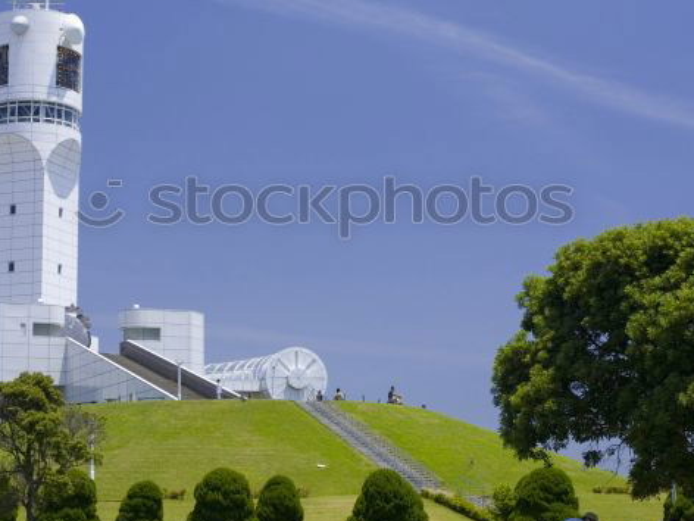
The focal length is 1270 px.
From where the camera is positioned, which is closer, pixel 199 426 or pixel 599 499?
pixel 599 499

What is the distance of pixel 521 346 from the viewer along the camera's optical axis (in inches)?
1148

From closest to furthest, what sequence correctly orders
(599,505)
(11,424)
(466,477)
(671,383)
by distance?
(671,383), (11,424), (599,505), (466,477)

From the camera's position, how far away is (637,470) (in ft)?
86.3

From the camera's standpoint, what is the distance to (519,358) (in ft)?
95.1

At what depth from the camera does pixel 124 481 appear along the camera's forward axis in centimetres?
6771

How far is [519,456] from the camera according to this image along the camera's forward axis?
2921cm

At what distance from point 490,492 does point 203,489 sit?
31.1m

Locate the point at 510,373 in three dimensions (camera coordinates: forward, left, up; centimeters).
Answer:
(2919, -373, -256)

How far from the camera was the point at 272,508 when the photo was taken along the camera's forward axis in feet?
148

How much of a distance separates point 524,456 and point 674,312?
563cm

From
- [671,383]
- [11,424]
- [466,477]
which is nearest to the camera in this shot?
[671,383]

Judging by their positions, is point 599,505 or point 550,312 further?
point 599,505

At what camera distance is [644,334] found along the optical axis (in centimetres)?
2598

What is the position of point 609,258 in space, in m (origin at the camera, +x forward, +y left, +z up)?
(27.52, -5.64, 0.05)

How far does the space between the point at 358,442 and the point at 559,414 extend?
2078 inches

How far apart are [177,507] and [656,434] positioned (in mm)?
38228

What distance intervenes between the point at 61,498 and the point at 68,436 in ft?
11.0

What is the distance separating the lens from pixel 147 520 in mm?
46335

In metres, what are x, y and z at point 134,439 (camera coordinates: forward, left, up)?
(77.98, 12.98, -10.90)

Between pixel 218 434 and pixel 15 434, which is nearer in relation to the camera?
pixel 15 434

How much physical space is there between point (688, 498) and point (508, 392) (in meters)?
19.0

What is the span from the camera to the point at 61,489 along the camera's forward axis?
39514 millimetres
